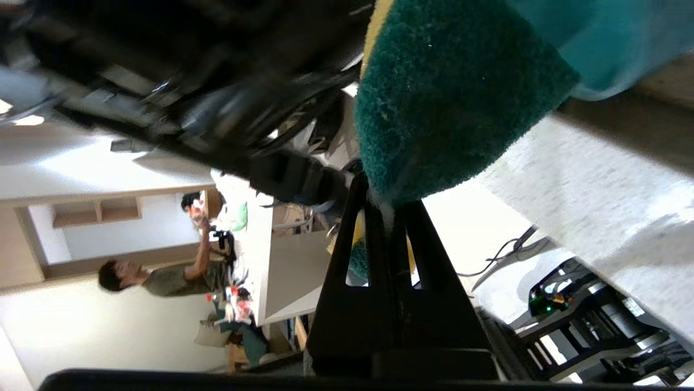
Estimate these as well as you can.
Question: Is point (610, 270) farther from the camera than point (571, 267)? (Y/N)
Answer: N

Question: Is point (309, 282) farther from the camera than point (120, 175)? (Y/N)
Answer: N

Question: Is point (44, 300) farther from the camera than point (515, 298)? (Y/N)
Answer: Y

Question: Based on this photo, what's the distance between point (56, 174) and point (120, 175)? I need it in meters. Reply in plain English.
Answer: It's about 0.42m.

Question: Distance of point (56, 174) from the lens? I need it in meters. Reply in plain English.
Answer: Close to 2.66m.

